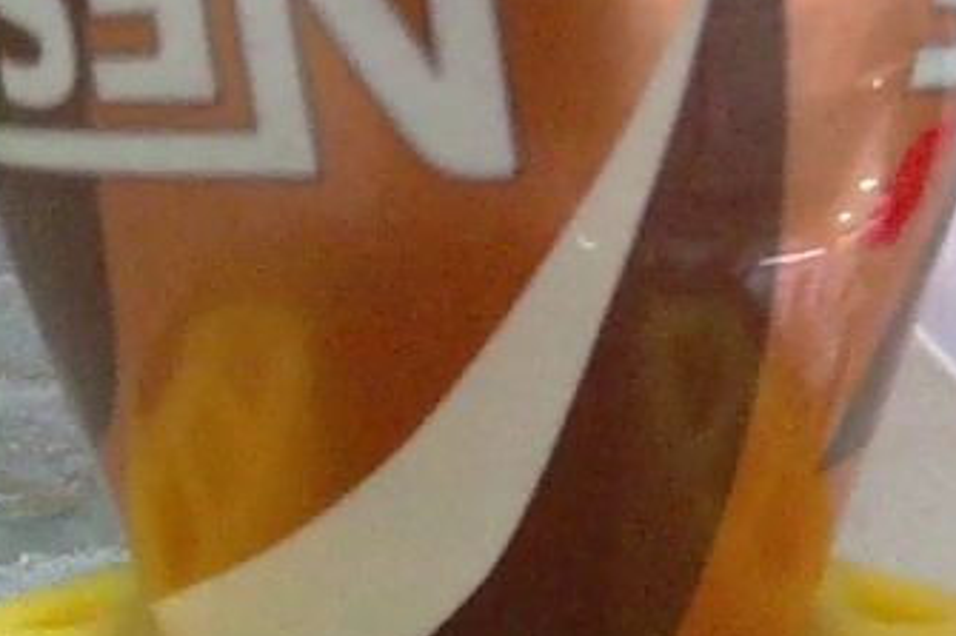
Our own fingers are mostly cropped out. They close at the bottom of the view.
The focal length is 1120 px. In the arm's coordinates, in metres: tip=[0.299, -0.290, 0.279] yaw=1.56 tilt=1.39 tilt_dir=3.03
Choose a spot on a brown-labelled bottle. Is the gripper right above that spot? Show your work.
Brown-labelled bottle: pixel (469, 229)
Where the gripper would land: (469, 619)
Error right in the picture ≈ -0.025 m
Error up in the picture ≈ -0.010 m, ignoring height (the point only appears above the landing spot because of the viewpoint)
Picture right, in the arm's axes = (cos(yaw), sin(yaw)) = (cos(1.56), sin(1.56)) = (0.011, 1.000)
Picture up, in the arm's axes = (-sin(yaw), cos(yaw)) = (-1.000, 0.011)
Move = error right × picture right + error up × picture up = -0.025 × (0.011, 1.000) + (-0.010) × (-1.000, 0.011) = (0.010, -0.025) m
Goal = tip + move = (0.299, -0.290) + (0.010, -0.025) = (0.309, -0.315) m
Distance to move = √(0.010² + (-0.025)²) = 0.027 m
Lined up (within 0.02 m)? 0.027 ≥ 0.02, so no
